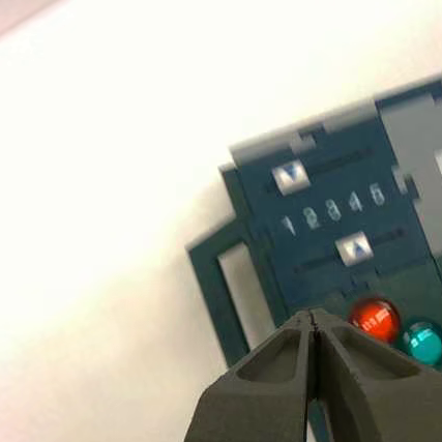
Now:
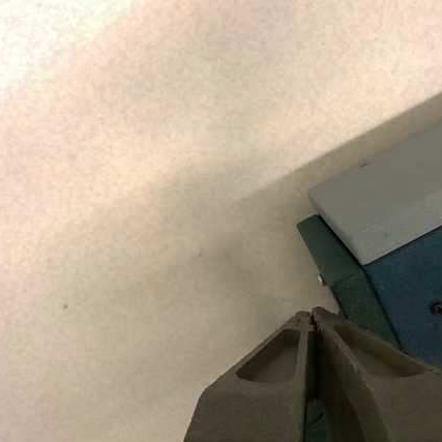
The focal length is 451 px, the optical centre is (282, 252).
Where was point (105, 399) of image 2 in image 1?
out of view
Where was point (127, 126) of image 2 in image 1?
[182, 344]
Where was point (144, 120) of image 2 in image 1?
[190, 340]
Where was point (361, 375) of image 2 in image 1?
on the gripper
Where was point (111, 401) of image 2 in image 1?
out of view
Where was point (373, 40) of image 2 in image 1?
hidden
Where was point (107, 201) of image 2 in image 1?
[173, 384]
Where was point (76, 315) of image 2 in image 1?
out of view
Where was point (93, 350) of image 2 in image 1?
out of view
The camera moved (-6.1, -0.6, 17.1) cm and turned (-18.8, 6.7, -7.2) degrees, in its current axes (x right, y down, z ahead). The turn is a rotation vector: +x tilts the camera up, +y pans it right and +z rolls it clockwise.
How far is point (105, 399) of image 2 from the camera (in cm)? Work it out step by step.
In image 1: out of view, so can't triangulate
Estimated depth ≈ 21.9 cm
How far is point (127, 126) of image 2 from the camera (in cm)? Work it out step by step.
In image 1: (182, 344)
Lens distortion: small
Without the rotation = (182, 344) rotated by (18.8, -6.7, 7.2) degrees = (124, 178)
Shift in y = 178 - 126 = 52 px
Pixels from centre = 178 - 252 = -74 px
Depth = (focal length * move down - pixels from centre * move ahead) / shift = (451 * (-0.6) - (-74) * 17.1) / 52 = (-270.6 - (-1265.4)) / 52 = 994.8 / 52 = 19.1 cm
